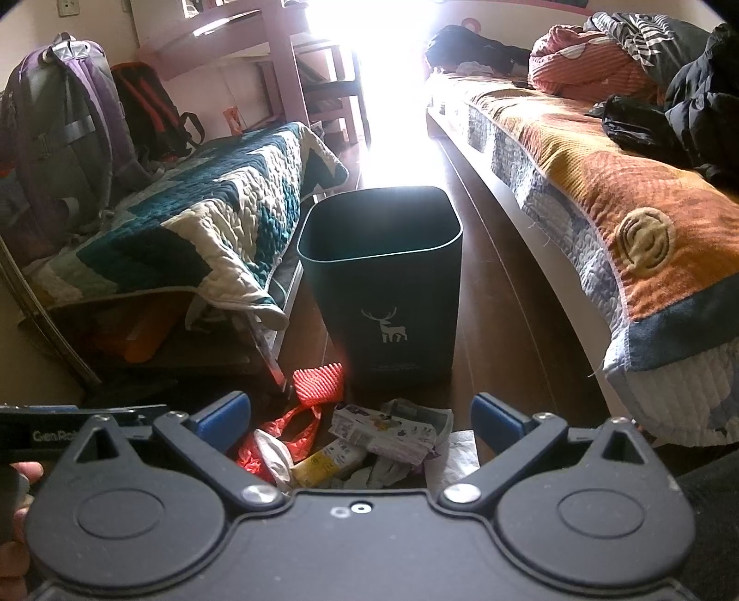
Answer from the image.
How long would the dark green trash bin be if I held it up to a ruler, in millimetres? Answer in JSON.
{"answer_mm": 319}
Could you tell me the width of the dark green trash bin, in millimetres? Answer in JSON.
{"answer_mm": 183}
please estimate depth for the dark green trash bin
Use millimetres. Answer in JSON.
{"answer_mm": 424}
